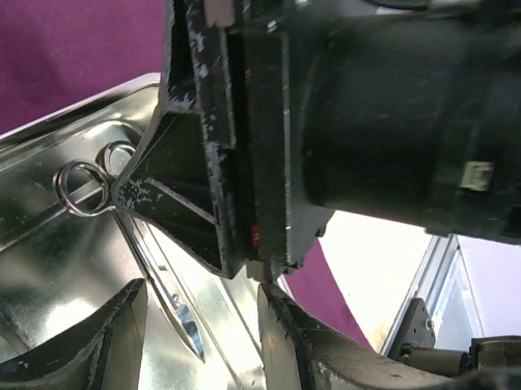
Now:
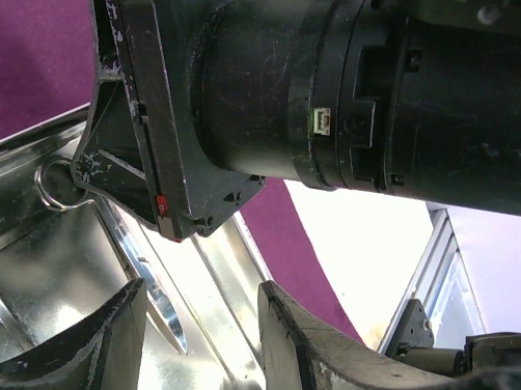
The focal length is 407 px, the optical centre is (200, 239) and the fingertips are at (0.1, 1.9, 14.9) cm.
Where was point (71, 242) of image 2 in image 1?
[79, 245]
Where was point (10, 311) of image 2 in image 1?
[10, 320]
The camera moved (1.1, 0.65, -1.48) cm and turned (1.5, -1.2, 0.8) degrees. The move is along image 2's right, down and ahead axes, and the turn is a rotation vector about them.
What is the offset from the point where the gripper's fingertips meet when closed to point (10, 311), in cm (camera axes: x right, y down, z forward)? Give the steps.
Match in image 1: (10, 320)
Lens distortion: small
Corrected for the turn = (10, 320) rotated by (-1.5, 1.2, -0.8) degrees = (20, 333)
Disparity in y = 333 - 311 = 22 px
Pixels from centre = 333 - 239 = 94 px
Depth = (focal length × move down - pixels from centre × move ahead) / disparity = (407 × 0.65 - 94 × (-1.48)) / 22 = (264.55 - (-139.12)) / 22 = 403.67 / 22 = 18.3 cm
Right of the camera = (x - centre x) × depth / focal length = (10 - 200) × 18.3 / 407 = -8.5 cm
Down from the camera = (y - centre y) × depth / focal length = (311 - 239) × 18.3 / 407 = 3.2 cm
Offset = (right, down, depth) - fingertips = (-8.5, 3.2, 18.3) - (0.1, 1.9, 14.9) = (-8.6, 1.3, 3.4) cm
Would the fingertips close on that exact spot? no
